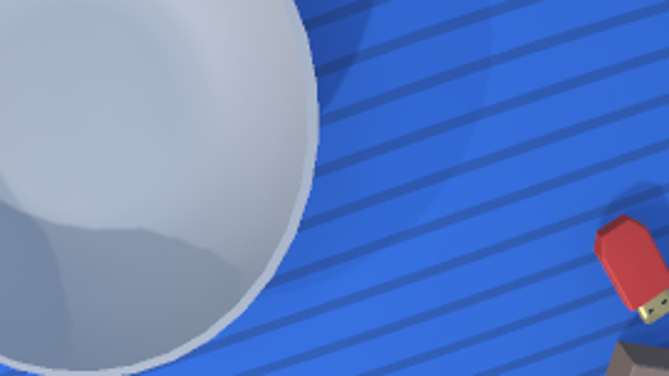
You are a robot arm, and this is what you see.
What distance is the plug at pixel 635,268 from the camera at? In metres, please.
0.232
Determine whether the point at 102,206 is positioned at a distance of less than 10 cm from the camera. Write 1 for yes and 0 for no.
0
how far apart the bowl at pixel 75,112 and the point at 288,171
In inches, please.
3.2
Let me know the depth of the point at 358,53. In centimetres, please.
22.9
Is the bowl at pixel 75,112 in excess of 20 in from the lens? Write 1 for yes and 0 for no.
0
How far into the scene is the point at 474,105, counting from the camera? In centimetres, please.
23.2
